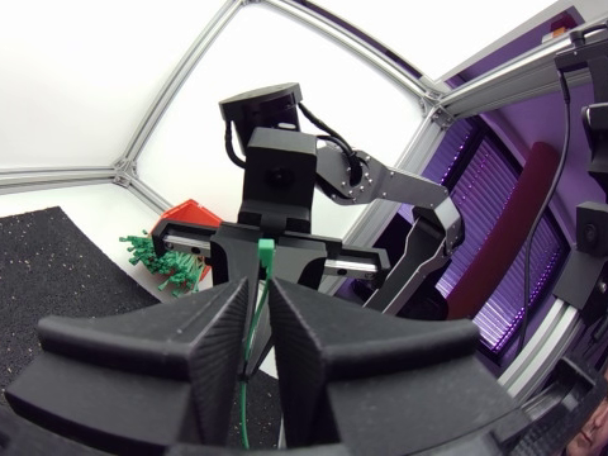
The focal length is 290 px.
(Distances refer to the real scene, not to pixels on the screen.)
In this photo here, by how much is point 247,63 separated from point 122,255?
639mm

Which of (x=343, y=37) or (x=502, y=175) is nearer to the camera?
(x=343, y=37)

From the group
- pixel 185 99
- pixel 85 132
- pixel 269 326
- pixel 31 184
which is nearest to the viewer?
pixel 269 326

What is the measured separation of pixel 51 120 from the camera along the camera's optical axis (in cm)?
40.3

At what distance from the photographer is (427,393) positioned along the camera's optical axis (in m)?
0.04

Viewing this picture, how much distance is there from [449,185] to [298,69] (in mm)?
2150

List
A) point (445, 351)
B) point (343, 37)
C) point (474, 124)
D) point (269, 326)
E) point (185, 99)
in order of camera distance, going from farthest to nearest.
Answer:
1. point (474, 124)
2. point (185, 99)
3. point (343, 37)
4. point (269, 326)
5. point (445, 351)

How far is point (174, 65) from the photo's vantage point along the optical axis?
702 mm

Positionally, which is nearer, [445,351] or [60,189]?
[445,351]

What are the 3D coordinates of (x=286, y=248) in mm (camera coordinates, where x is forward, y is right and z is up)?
(164, -10, -12)

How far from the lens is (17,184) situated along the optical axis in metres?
0.36

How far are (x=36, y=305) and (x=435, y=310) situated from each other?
1598 mm

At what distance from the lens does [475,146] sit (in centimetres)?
232.8

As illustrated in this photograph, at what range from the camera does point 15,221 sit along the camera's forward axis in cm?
30.5

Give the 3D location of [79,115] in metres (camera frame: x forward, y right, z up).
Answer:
(0.481, -0.518, 0.259)

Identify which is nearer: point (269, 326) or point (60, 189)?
point (269, 326)

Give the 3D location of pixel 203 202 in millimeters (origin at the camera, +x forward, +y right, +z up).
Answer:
(826, -303, 77)

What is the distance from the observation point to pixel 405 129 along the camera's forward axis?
79.3cm

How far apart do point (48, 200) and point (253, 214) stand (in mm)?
571

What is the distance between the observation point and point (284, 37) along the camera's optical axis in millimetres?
729

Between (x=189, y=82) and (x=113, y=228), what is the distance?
0.50 meters

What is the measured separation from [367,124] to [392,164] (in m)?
0.14

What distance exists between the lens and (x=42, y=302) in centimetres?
26.0
